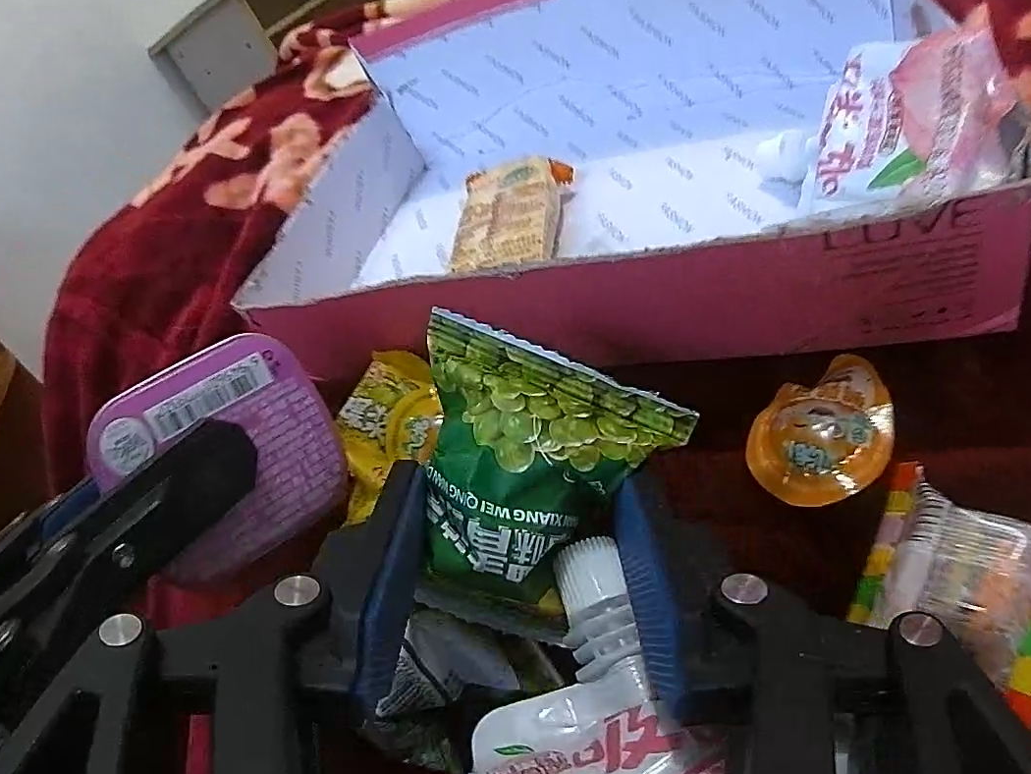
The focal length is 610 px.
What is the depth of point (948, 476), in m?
0.120
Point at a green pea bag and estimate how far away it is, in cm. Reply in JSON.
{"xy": [536, 442], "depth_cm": 10.9}
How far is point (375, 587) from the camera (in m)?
0.081
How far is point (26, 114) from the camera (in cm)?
102.0
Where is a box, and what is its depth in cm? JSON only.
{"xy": [646, 66], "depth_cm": 27.5}
